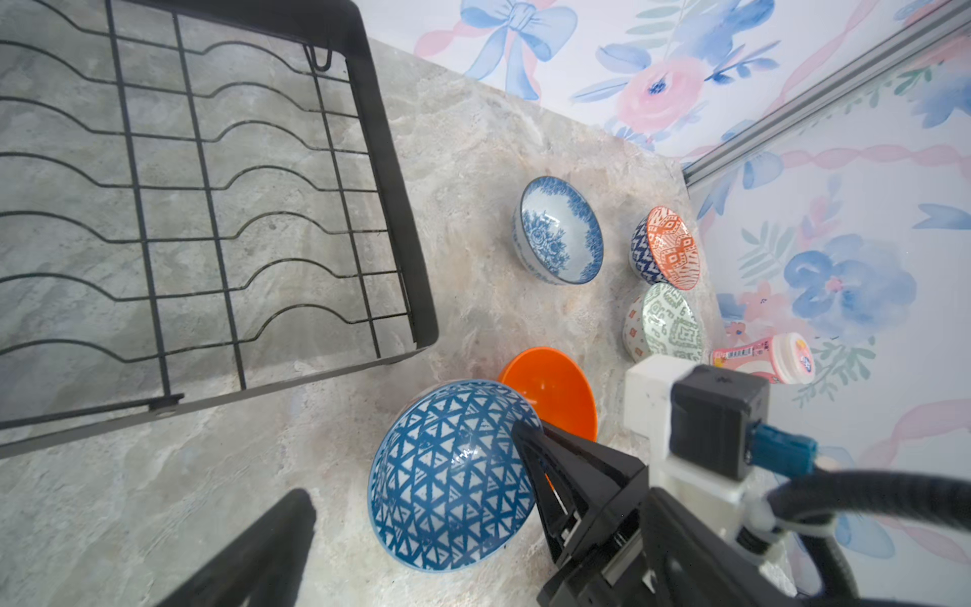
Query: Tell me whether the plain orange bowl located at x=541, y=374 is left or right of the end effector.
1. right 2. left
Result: 1
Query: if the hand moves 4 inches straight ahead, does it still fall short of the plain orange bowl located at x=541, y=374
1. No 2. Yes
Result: 2
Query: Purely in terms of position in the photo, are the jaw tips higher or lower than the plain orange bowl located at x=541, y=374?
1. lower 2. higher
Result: 1
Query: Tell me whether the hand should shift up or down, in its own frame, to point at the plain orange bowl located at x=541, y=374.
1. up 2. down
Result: 2
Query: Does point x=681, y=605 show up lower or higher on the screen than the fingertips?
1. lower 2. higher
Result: 1
